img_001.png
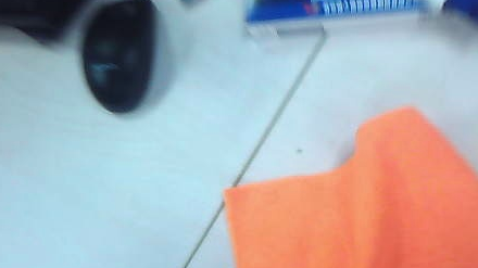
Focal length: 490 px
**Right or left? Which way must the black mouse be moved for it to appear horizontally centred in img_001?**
right

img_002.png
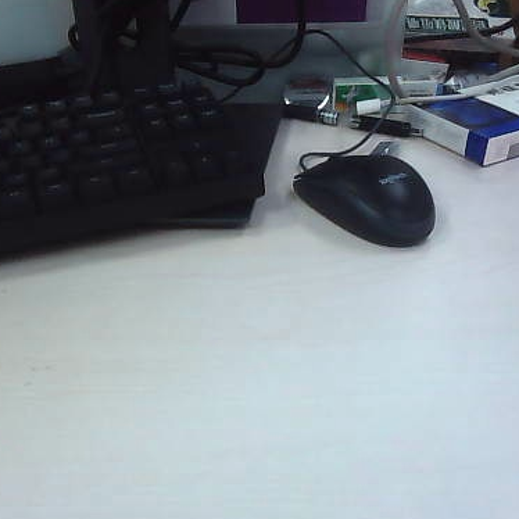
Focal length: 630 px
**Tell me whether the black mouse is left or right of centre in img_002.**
right

